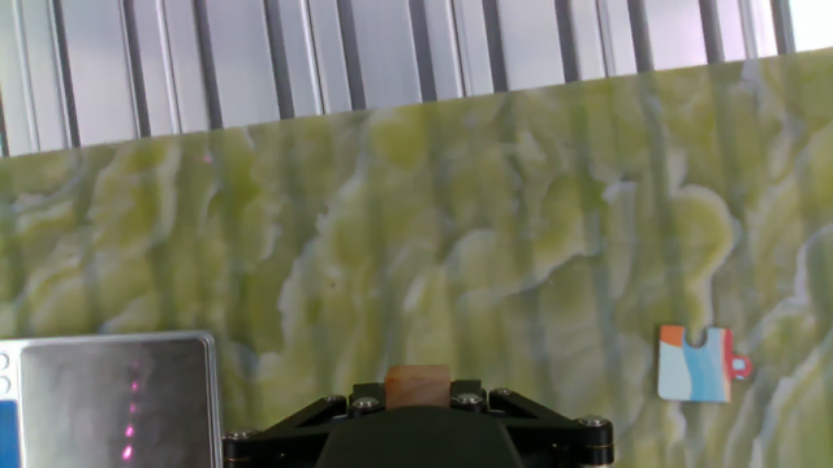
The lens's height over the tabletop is 32.1 cm.
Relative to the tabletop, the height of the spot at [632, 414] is 0.0 cm.
